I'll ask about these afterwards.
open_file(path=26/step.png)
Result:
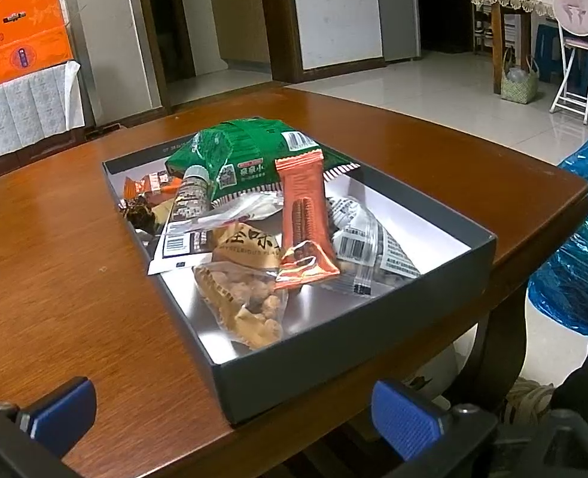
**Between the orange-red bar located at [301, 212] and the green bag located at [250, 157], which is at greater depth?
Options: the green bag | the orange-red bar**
the green bag

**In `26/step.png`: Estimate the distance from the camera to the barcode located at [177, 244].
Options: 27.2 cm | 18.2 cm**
27.2 cm

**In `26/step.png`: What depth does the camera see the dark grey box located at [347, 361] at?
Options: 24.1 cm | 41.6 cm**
24.1 cm

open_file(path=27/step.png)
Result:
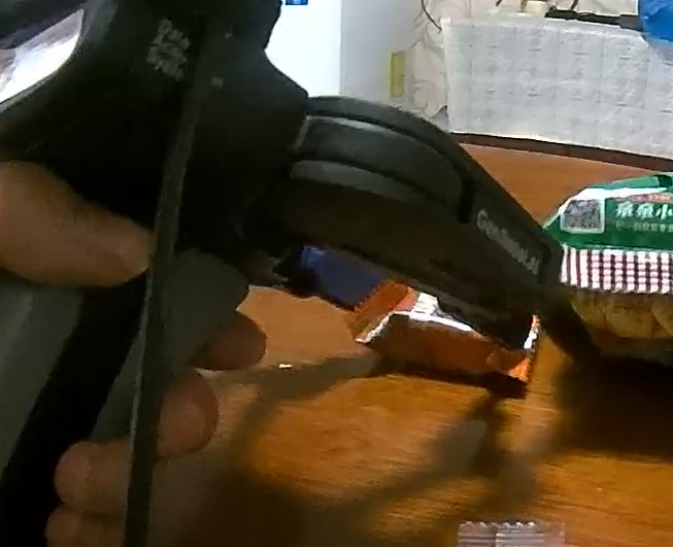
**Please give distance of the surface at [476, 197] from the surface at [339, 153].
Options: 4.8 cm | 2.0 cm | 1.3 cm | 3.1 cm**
3.1 cm

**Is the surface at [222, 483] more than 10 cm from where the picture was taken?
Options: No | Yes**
Yes

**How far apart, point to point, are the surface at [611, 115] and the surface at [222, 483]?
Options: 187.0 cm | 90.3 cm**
187.0 cm

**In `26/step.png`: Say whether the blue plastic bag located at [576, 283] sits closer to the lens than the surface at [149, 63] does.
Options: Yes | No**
Yes

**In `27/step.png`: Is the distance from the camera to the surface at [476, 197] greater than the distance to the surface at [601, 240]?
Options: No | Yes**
No

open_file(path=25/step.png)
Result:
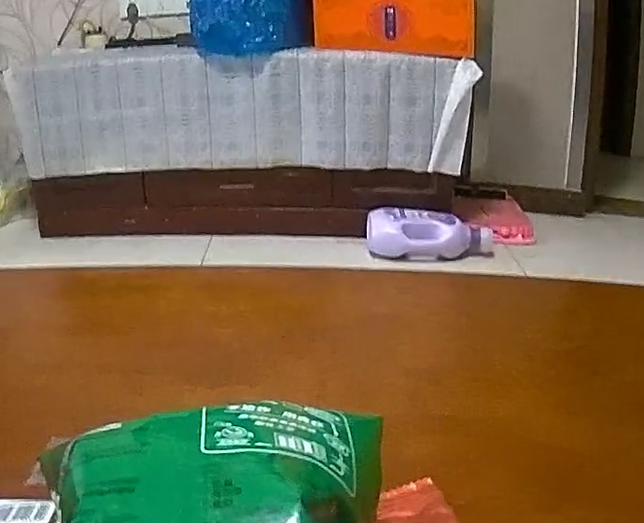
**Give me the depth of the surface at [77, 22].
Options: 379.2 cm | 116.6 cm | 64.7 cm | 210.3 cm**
210.3 cm

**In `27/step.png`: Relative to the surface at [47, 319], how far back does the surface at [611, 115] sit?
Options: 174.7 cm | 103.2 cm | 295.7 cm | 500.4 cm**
174.7 cm

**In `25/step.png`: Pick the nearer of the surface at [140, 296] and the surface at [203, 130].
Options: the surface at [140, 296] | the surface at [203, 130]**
the surface at [140, 296]

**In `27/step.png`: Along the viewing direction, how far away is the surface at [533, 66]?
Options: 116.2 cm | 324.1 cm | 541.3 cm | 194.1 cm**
194.1 cm

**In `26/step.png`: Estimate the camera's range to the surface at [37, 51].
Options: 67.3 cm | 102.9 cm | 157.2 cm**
157.2 cm

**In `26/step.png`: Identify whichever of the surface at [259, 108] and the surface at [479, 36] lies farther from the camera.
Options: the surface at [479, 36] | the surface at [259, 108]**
the surface at [479, 36]

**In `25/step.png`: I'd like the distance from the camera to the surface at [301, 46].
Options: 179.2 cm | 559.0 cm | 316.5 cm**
179.2 cm

